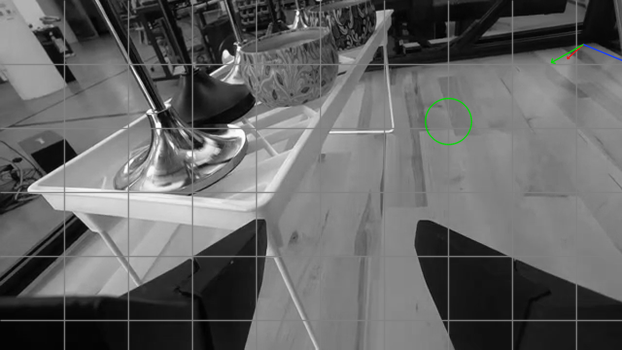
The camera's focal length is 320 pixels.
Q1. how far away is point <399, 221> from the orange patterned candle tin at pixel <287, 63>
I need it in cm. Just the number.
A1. 18.9

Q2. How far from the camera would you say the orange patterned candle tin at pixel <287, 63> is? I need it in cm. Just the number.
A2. 17.7

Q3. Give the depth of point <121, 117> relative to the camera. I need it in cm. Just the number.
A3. 301.8

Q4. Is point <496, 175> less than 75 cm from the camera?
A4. Yep

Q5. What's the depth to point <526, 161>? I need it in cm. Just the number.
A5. 33.5

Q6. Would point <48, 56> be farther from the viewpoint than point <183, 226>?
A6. Yep

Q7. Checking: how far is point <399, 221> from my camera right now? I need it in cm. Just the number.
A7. 30.0

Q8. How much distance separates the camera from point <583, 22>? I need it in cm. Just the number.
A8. 57.0

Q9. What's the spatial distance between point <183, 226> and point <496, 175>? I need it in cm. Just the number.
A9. 34.6

